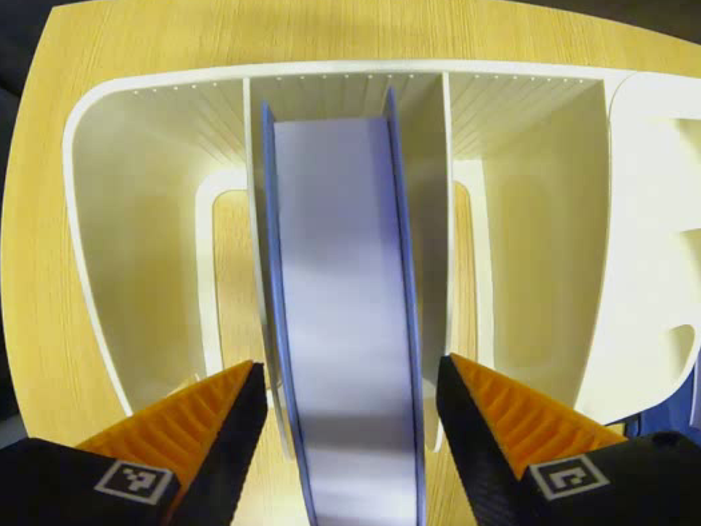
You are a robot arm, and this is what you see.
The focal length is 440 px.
depth from camera for the worktop @ (39, 266)
Give it in metres.
Answer: about 0.299 m
What's the camera's distance to the spot at (697, 345), in metres?
Answer: about 0.196 m
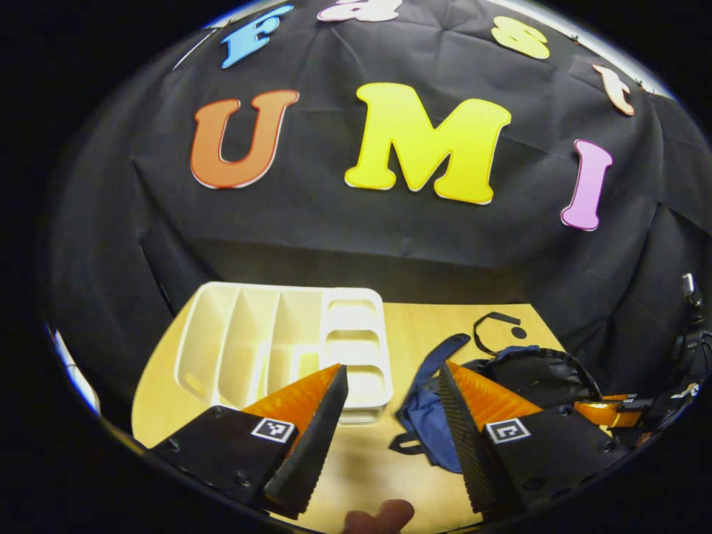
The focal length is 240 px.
depth from camera for the schoolbag @ (423, 415)
Give it in metres.
Answer: about 0.317 m
What's the camera's distance to the white bookshelf @ (282, 341), in metres?
Answer: about 0.457 m
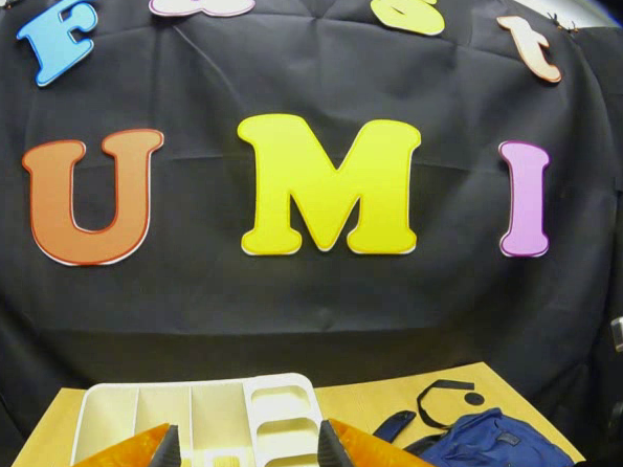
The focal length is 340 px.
depth from camera for the spot at (92, 358)
Give it in metres.
Answer: about 0.530 m
What's the camera's distance to the spot at (205, 235), in metres?
Answer: about 0.555 m
